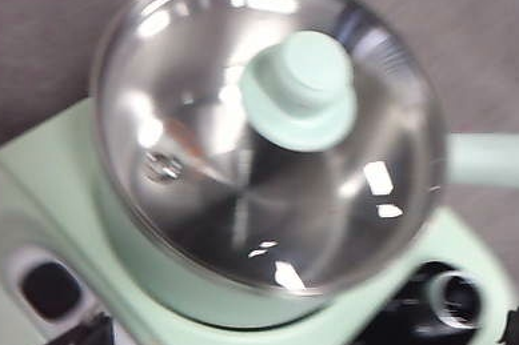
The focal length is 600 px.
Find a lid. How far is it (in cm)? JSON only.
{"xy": [270, 124], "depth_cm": 23.8}
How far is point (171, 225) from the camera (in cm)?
23.4
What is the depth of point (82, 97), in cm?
39.1
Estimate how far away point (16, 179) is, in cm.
30.2
